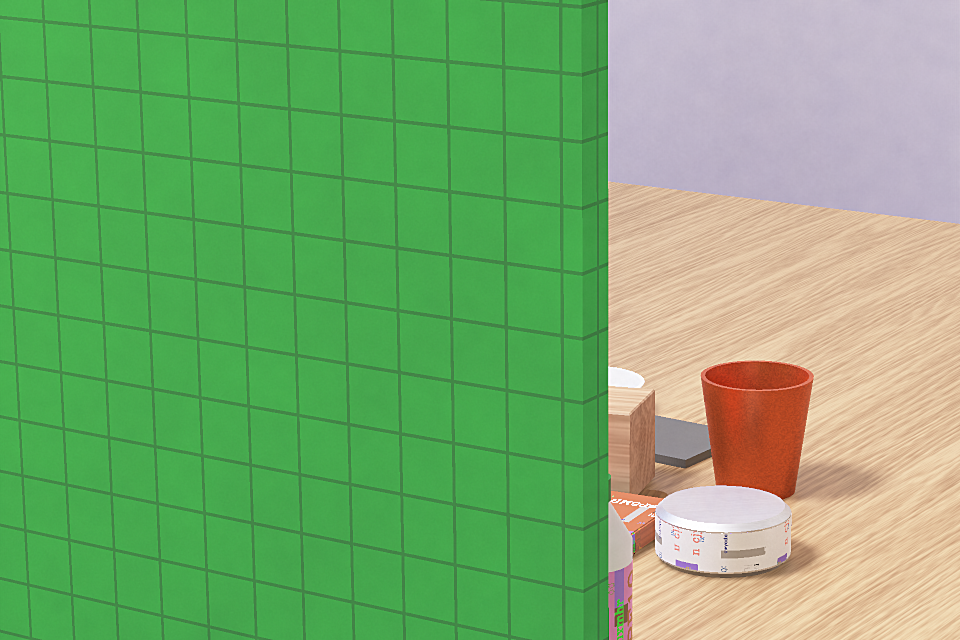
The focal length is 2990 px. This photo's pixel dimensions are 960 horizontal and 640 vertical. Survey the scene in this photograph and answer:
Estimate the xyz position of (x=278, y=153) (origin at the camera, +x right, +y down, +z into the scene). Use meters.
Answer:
(-0.084, -0.070, 1.252)

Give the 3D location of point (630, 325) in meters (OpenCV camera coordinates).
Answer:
(0.123, 0.004, 2.438)

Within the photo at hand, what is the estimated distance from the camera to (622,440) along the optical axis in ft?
6.472

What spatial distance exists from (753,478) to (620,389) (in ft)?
0.368

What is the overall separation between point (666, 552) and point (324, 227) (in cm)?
66.3

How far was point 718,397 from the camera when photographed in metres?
1.972

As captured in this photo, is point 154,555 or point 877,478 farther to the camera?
point 877,478

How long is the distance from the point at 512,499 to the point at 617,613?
445 mm

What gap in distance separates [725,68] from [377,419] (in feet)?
12.822

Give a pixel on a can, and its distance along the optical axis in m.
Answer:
[723, 531], 1.833 m

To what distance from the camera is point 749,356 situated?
234.2 cm

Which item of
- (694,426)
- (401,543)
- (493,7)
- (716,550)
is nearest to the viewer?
(493,7)

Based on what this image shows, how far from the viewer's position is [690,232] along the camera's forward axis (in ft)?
9.060

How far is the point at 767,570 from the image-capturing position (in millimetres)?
1850

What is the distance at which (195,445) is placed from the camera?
1.313m

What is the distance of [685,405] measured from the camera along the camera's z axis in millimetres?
2212

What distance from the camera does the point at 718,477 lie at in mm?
2000

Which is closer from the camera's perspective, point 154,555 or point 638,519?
point 154,555
